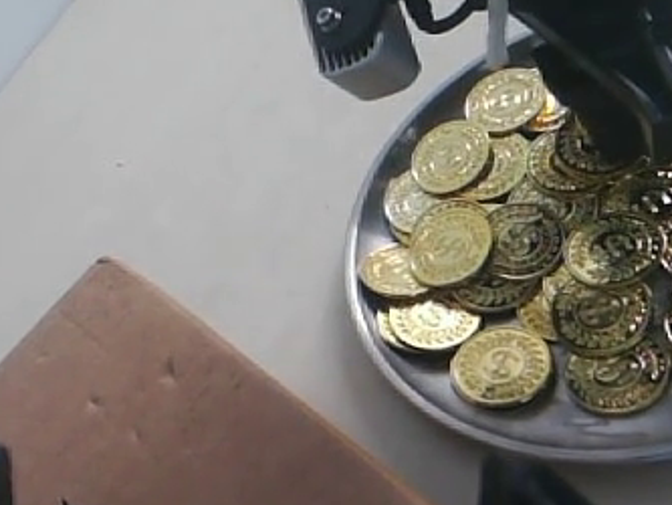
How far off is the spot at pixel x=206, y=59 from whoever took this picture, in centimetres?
56.1 cm
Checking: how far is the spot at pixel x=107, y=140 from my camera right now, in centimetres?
56.0 cm
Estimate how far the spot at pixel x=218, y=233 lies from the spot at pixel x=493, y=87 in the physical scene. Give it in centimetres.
14.4 cm
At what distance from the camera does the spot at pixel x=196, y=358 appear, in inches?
11.3 in
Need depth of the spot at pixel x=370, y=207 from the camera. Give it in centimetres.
42.5 cm
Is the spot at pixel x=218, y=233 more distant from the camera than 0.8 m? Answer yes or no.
no
